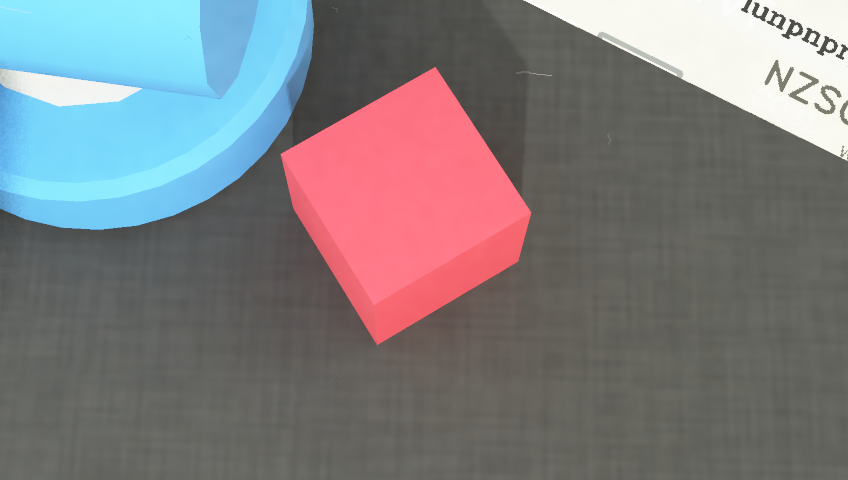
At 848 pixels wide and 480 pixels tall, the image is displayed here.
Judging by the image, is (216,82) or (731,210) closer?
(216,82)

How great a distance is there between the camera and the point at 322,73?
0.462m

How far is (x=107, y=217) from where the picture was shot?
43.3cm

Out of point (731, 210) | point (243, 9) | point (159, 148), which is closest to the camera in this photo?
point (243, 9)

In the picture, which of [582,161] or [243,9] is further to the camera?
[582,161]

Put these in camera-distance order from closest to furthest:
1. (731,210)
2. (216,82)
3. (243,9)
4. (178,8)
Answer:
(178,8), (216,82), (243,9), (731,210)

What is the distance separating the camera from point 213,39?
14.02 inches

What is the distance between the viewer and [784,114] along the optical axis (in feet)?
1.508

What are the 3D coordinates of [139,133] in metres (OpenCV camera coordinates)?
(-0.078, -0.029, 0.418)

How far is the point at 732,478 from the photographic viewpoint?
0.429 metres

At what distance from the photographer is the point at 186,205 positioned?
44.2 centimetres

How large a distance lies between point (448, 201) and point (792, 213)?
115 millimetres

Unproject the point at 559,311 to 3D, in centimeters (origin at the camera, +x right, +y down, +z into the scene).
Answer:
(3.9, 2.1, 44.2)

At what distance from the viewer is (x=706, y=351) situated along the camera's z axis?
0.439 meters

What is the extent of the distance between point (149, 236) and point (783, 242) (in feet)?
0.613

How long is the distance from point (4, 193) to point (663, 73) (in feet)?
0.648

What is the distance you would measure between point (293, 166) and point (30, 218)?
0.090 meters

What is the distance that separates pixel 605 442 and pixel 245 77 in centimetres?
14.5

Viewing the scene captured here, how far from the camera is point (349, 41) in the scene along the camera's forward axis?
0.465 m

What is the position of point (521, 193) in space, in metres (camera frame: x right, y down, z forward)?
(0.029, -0.014, 0.452)

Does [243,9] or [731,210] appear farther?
[731,210]

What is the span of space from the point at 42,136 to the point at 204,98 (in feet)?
0.149

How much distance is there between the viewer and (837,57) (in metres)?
0.465
